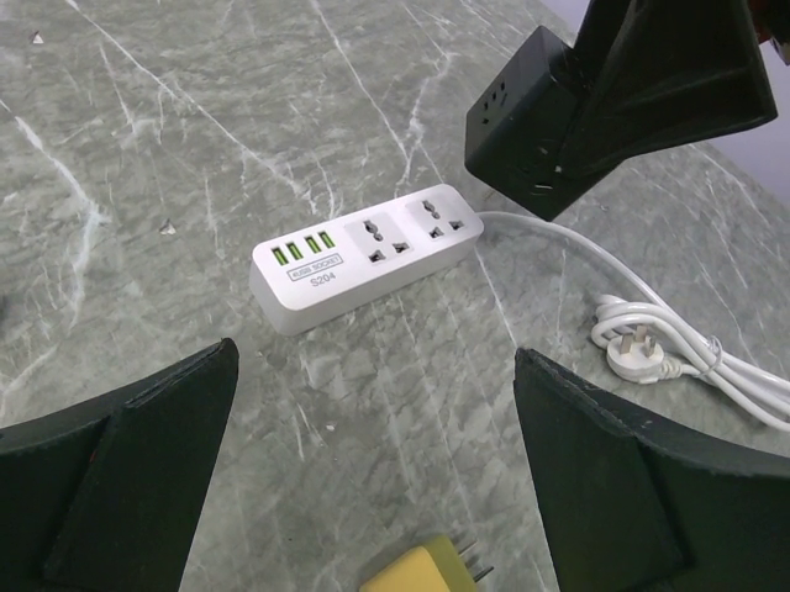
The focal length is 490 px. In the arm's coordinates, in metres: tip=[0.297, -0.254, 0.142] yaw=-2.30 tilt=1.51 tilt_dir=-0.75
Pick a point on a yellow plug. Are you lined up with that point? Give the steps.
Yellow plug: at (428, 567)
Spot straight below the gripper: (311, 471)
Error right in the picture ≈ 0.054 m
Error up in the picture ≈ -0.044 m
Picture right, in the arm's axes = (cos(yaw), sin(yaw)) = (cos(-2.30), sin(-2.30)) = (-0.666, -0.746)
Picture up, in the arm's axes = (-sin(yaw), cos(yaw)) = (0.746, -0.666)
Move = error right × picture right + error up × picture up = 0.054 × (-0.666, -0.746) + (-0.044) × (0.746, -0.666) = (-0.069, -0.011) m
Goal = tip + move = (0.297, -0.254) + (-0.069, -0.011) = (0.228, -0.265) m
Distance to move = √((-0.069)² + (-0.011)²) = 0.070 m
Lined up (within 0.02 m)? 0.070 ≥ 0.02, so no
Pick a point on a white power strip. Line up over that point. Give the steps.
White power strip: at (316, 271)
Spot straight below the gripper: (311, 471)
Error right in the picture ≈ -0.013 m
Error up in the picture ≈ 0.102 m
Picture right, in the arm's axes = (cos(yaw), sin(yaw)) = (cos(-2.30), sin(-2.30)) = (-0.666, -0.746)
Picture up, in the arm's axes = (-sin(yaw), cos(yaw)) = (0.746, -0.666)
Move = error right × picture right + error up × picture up = -0.013 × (-0.666, -0.746) + 0.102 × (0.746, -0.666) = (0.085, -0.058) m
Goal = tip + move = (0.297, -0.254) + (0.085, -0.058) = (0.382, -0.312) m
Distance to move = √(0.085² + (-0.058)²) = 0.103 m
Lined up already (within 0.02 m)? 0.103 ≥ 0.02, so no
